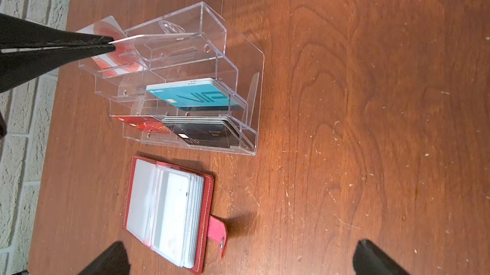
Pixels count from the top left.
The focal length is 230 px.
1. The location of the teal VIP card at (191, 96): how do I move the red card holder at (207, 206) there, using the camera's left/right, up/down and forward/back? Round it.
left: 1 centimetre; up: 11 centimetres; back: 4 centimetres
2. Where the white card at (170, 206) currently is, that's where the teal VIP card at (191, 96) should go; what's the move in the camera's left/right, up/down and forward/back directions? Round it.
left: 4 centimetres; down: 12 centimetres; forward: 6 centimetres
